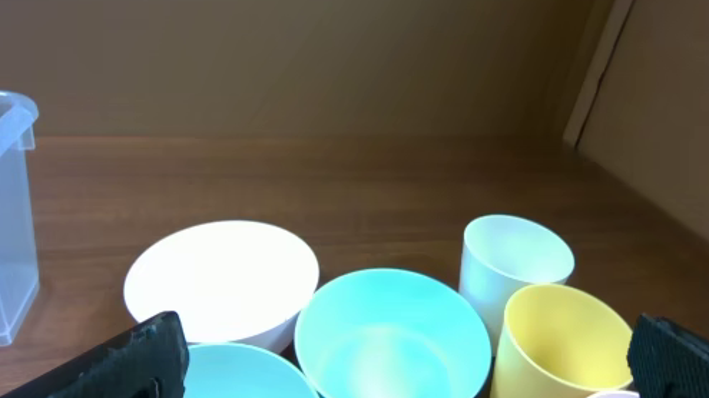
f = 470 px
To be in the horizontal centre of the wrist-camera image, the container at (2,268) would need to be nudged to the right.
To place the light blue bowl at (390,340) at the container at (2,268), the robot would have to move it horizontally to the left in the image.
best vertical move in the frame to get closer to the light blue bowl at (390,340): down
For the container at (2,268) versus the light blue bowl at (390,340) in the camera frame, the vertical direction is up.
